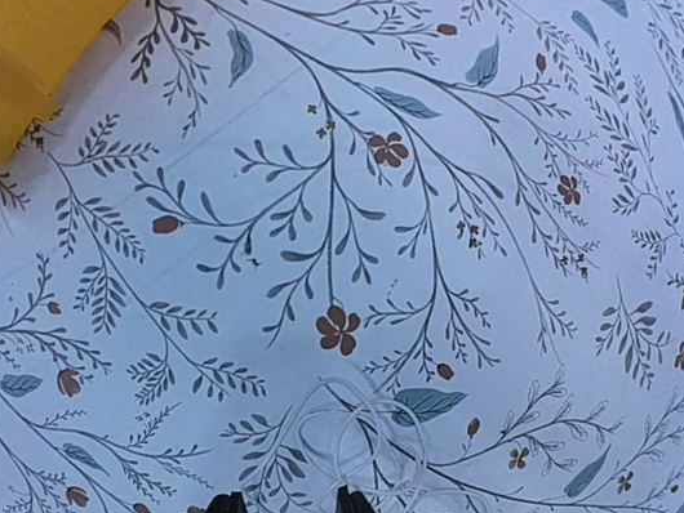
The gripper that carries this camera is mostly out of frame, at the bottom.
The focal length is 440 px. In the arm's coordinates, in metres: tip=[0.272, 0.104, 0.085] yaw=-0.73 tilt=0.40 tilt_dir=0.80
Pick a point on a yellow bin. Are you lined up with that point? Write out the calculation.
Yellow bin: pixel (12, 36)
Spot straight below the gripper: (282, 408)
Offset right in the image ≈ -0.089 m
Offset up in the image ≈ 0.137 m
Image right, in the arm's axes = (cos(yaw), sin(yaw)) = (cos(-0.73), sin(-0.73)) = (0.745, -0.667)
Image up, in the arm's axes = (-sin(yaw), cos(yaw)) = (0.667, 0.745)
Move = offset right × image right + offset up × image up = -0.089 × (0.745, -0.667) + 0.137 × (0.667, 0.745) = (0.025, 0.161) m
New position = tip + move = (0.272, 0.104) + (0.025, 0.161) = (0.297, 0.265) m
Length of the move = √(0.025² + 0.161²) = 0.163 m
Lined up (within 0.02 m)? 0.163 ≥ 0.02, so no
